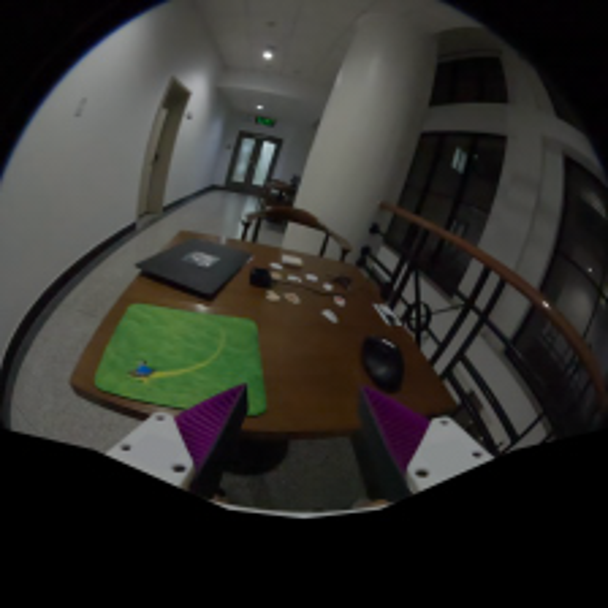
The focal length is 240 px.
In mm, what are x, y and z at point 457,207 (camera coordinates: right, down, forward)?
(2975, -1859, 3630)

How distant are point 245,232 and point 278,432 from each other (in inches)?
40.69

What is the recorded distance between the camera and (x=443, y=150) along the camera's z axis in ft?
12.235

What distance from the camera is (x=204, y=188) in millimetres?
5420

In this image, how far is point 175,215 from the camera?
3.221 meters

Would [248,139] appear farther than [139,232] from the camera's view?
Yes

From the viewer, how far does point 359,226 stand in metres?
1.678

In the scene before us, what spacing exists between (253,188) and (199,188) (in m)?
1.882

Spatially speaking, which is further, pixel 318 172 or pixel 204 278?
pixel 318 172

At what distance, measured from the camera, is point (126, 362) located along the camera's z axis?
266 millimetres

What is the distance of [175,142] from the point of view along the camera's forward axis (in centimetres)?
249.2

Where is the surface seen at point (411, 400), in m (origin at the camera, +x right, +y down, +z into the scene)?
(0.200, 0.182, 0.386)

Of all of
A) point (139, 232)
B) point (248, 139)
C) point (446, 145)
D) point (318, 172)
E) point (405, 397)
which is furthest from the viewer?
point (248, 139)

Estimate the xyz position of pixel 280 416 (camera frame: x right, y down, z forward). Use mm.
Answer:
(-32, 153, 295)

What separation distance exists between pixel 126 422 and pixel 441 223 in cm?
535.6

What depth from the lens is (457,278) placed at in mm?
3624

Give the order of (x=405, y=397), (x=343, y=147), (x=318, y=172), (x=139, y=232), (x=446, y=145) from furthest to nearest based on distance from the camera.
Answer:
(x=446, y=145)
(x=139, y=232)
(x=318, y=172)
(x=343, y=147)
(x=405, y=397)

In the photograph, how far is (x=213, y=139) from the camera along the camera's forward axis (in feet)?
14.358

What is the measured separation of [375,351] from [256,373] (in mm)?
216

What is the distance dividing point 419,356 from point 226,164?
716.6 cm

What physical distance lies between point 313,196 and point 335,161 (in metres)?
0.333

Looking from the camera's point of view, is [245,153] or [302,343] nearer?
[302,343]

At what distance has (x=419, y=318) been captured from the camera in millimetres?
1137
